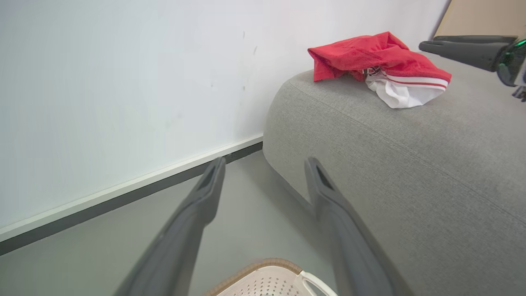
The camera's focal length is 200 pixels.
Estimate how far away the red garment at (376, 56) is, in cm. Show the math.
Actual span ≈ 19.5 cm
Edges: (311, 55), (426, 57)
Apparent span = √((426 - 311)² + (57 - 55)²) = 115 px
Depth = focal length × actual span / apparent span = 200 × 19.5 / 115 = 33.9 cm
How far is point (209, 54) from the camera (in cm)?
42.3
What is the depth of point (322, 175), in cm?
9.5
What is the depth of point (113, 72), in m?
0.337
